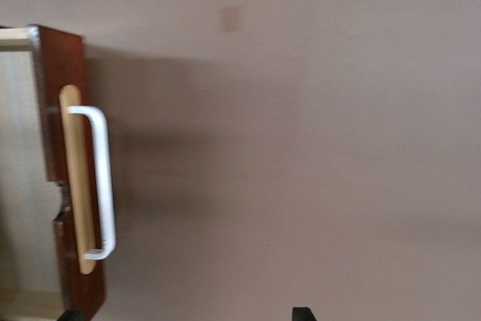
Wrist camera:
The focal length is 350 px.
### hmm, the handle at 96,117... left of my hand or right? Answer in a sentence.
From the hand's current position, the handle at 96,117 is to the left.

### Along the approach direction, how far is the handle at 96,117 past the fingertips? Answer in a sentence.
Only counting the approach direction, the handle at 96,117 is forward of the fingertip plane by 222mm.

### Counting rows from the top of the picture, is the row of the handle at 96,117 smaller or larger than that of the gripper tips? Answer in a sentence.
The row number is smaller for the handle at 96,117.

